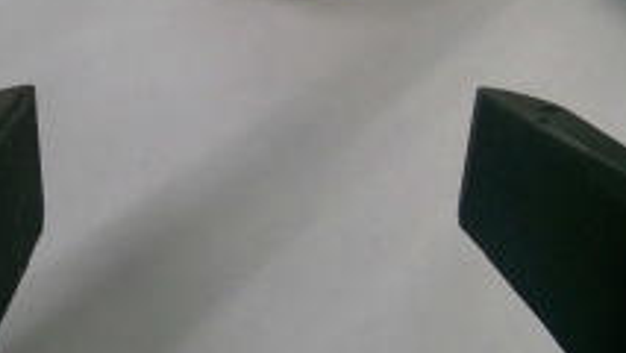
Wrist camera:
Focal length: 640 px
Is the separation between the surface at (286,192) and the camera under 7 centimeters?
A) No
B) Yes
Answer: A)
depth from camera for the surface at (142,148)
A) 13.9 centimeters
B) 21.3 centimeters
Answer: A)
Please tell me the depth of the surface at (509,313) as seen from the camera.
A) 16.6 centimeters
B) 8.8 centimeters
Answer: A)
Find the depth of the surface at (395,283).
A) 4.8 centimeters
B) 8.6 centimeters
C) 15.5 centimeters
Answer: C)
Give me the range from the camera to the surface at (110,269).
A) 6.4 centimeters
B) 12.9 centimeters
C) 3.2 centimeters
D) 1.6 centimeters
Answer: B)
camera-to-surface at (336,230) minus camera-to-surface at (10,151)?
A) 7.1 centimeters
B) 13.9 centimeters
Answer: A)
